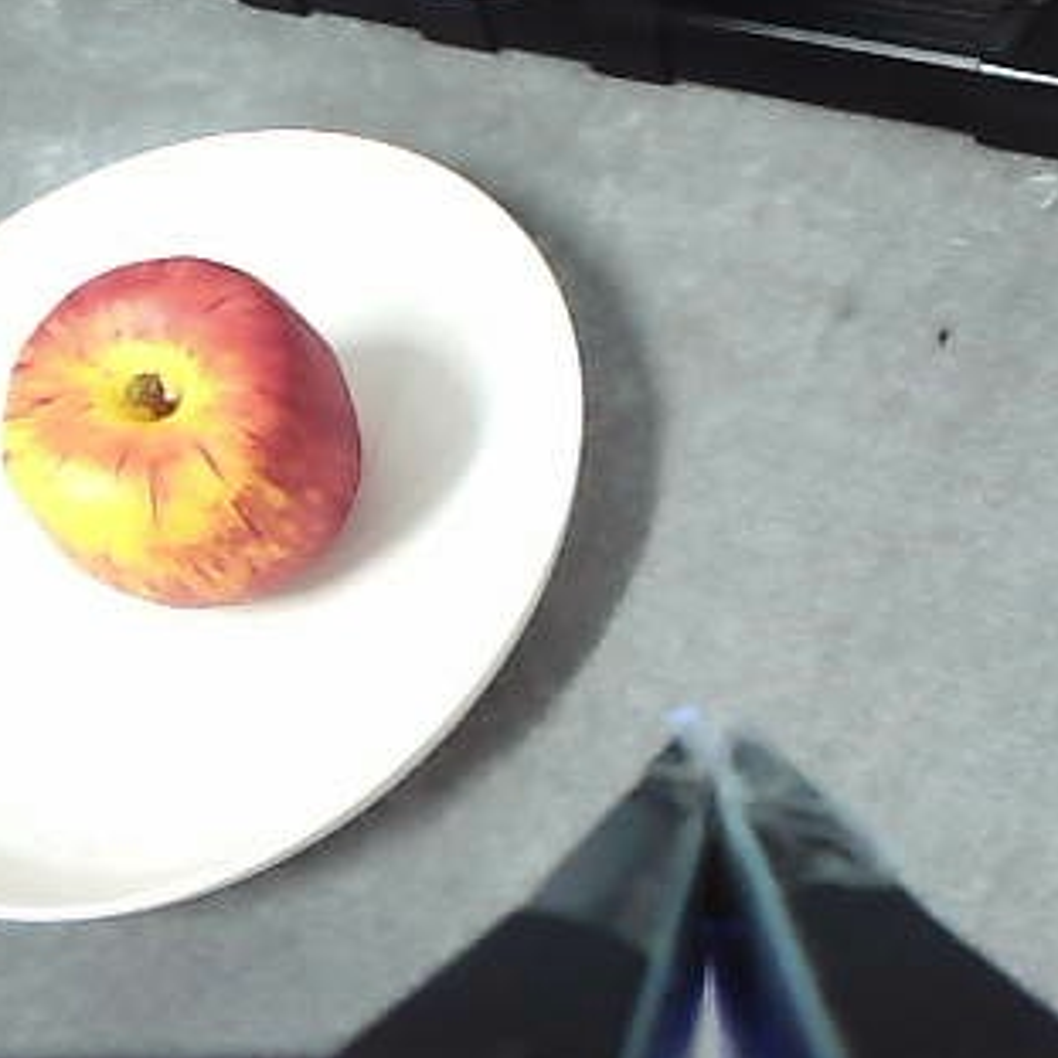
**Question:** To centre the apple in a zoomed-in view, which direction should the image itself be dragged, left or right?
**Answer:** right

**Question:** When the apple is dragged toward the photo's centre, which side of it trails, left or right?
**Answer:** left

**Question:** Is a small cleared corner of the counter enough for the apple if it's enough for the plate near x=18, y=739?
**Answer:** yes

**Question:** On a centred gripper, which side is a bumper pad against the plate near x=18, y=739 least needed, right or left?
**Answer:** right

